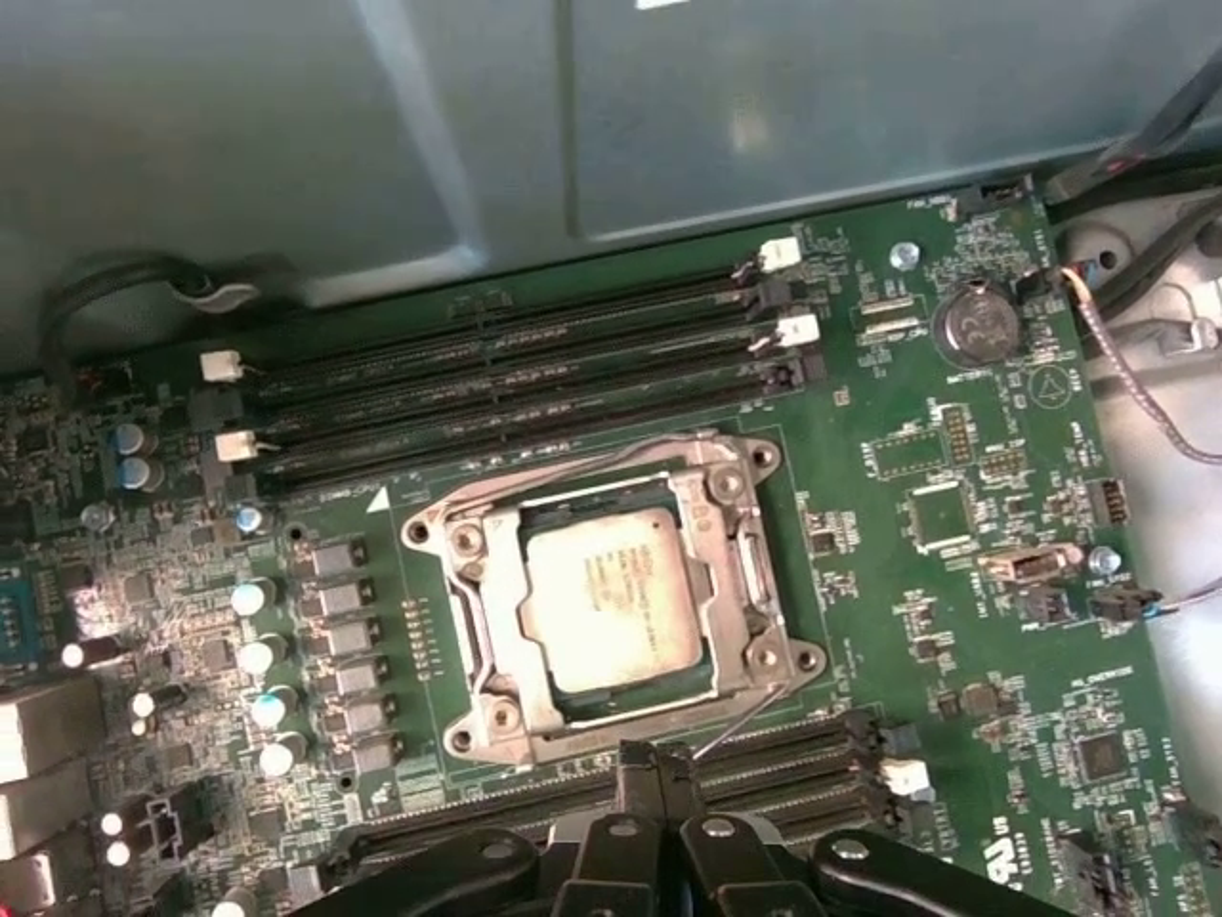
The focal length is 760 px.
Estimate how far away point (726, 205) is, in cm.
19.7
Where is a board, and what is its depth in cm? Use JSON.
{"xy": [927, 467], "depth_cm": 20.7}
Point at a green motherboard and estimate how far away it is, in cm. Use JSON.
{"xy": [863, 377], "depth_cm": 20.8}
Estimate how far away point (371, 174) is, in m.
0.147
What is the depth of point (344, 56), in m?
0.110
